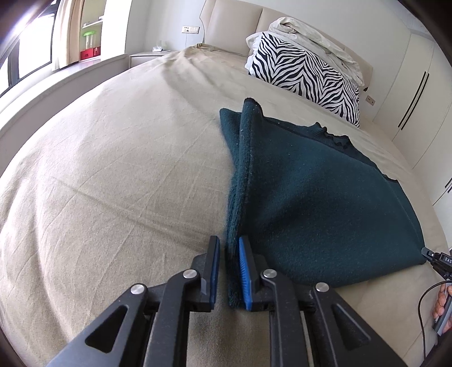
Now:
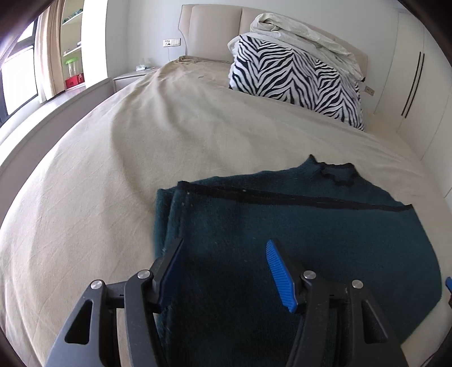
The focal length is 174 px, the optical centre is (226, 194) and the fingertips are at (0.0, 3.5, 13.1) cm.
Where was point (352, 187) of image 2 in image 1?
[346, 149]
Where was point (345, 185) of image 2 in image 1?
[341, 146]
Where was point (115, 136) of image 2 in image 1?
[169, 82]
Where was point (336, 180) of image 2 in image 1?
[335, 142]
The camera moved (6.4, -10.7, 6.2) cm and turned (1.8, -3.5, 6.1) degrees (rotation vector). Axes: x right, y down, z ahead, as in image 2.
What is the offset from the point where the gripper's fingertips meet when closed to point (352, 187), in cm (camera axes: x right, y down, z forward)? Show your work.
Same point in image 1: (346, 149)
Lens distortion: too large to triangulate
Estimated depth ~ 23.3 cm
Right of the camera ~ 20.9 cm
Down from the camera ~ -1.2 cm
From the fingertips = (right, down, depth) - fingertips = (20.9, -1.2, 23.3) - (0.0, 3.5, 13.1) = (20.9, -4.7, 10.2) cm
Between the fingers? no
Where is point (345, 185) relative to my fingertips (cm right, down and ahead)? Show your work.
Same point in image 1: (341, 146)
Lens distortion: too large to triangulate
Estimated depth ~ 23.3 cm
Right of the camera ~ 19.3 cm
Down from the camera ~ -1.5 cm
From the fingertips = (right, down, depth) - fingertips = (19.3, -1.5, 23.3) - (0.0, 3.5, 13.1) = (19.3, -5.0, 10.2) cm
Between the fingers? no
